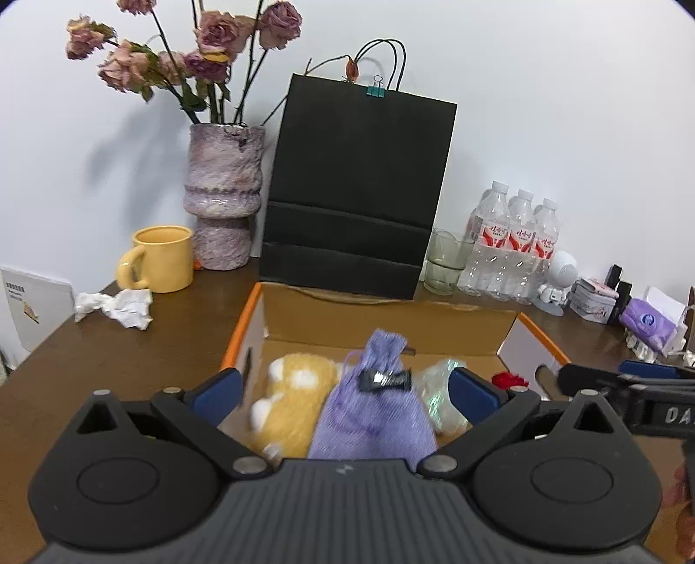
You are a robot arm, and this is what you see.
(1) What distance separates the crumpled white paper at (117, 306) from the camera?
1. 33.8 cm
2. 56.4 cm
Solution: 1. 33.8 cm
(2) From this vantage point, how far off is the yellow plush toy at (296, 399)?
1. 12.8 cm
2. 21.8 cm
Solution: 2. 21.8 cm
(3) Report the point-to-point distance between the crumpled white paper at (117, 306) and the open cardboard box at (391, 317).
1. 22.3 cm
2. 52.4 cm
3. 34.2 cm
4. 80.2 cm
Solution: 3. 34.2 cm
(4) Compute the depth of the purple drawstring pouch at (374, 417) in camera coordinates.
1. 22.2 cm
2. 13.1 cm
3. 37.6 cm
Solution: 1. 22.2 cm
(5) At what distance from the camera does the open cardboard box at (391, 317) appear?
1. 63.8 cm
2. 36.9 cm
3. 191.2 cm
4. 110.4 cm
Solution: 2. 36.9 cm
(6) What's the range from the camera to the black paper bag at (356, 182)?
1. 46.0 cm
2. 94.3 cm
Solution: 1. 46.0 cm
